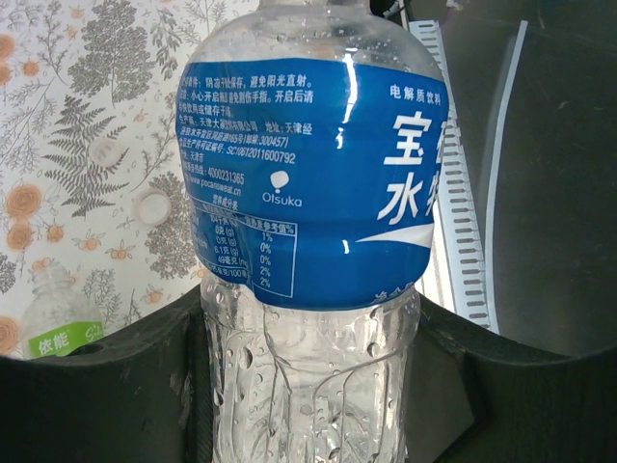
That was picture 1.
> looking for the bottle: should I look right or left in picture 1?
left
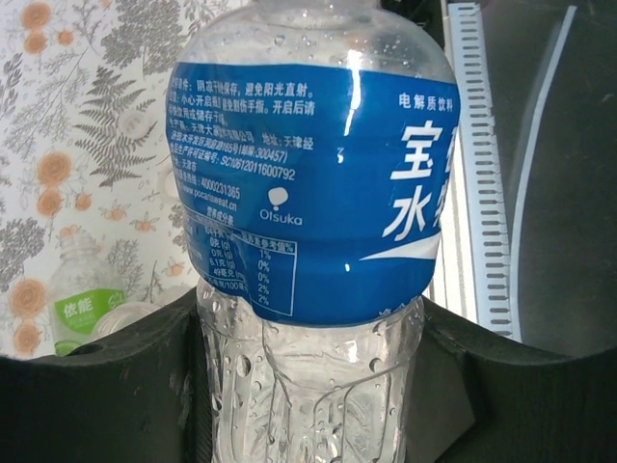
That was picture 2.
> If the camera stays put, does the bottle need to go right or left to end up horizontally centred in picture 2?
right
